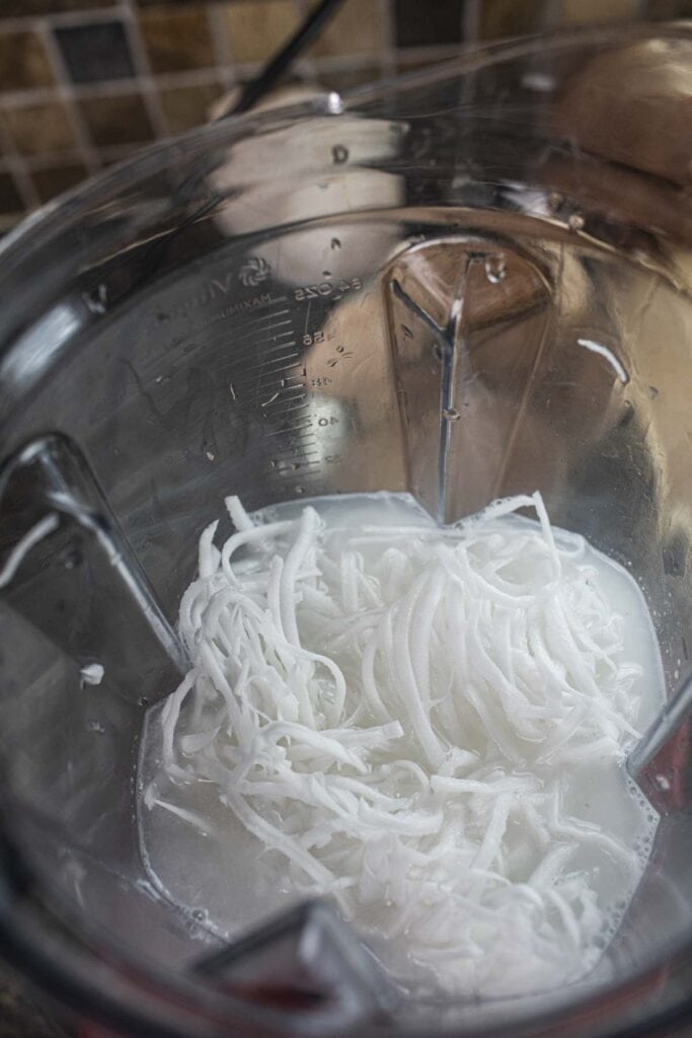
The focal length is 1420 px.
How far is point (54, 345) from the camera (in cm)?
28.4
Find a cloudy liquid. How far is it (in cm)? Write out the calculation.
Pixel: (259, 876)
Endpoints: (143, 856), (658, 710)
Apparent size = √((658 - 143)² + (856 - 710)²) = 535 px
Actual size ≈ 10.1 cm
Distance from the camera = focal length × actual size / apparent size = 1420 × 10.1 / 535 = 26.8 cm
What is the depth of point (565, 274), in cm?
31.0
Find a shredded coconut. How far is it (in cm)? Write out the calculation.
Pixel: (411, 726)
Endpoints: (228, 502), (598, 954)
Apparent size = √((598 - 228)² + (954 - 502)²) = 584 px
Actual size ≈ 11.4 cm
Distance from the camera = focal length × actual size / apparent size = 1420 × 11.4 / 584 = 27.7 cm
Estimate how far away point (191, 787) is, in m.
0.28
